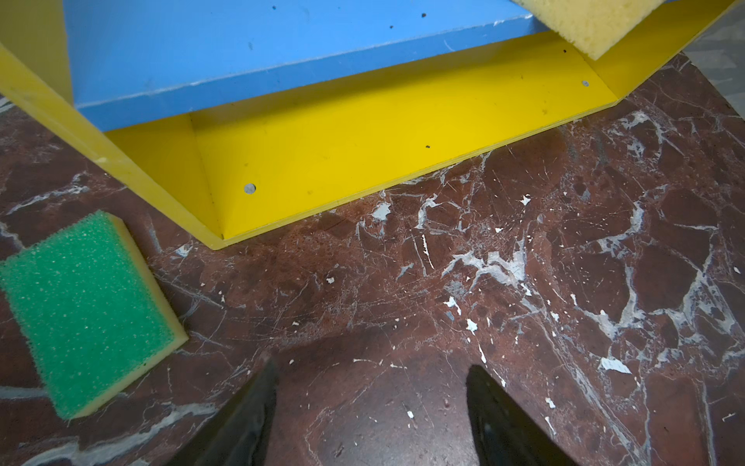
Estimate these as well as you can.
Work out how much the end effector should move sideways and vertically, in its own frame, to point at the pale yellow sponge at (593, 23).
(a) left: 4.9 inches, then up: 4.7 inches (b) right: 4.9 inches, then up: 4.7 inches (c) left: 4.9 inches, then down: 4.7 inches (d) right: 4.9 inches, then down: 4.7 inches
(b)

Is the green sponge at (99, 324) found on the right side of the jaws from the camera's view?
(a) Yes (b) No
(b)

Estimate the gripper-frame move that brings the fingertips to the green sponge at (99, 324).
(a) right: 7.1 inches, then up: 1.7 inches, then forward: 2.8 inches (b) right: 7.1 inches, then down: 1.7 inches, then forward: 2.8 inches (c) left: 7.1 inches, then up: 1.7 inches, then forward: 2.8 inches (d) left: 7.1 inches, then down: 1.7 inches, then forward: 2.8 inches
(d)

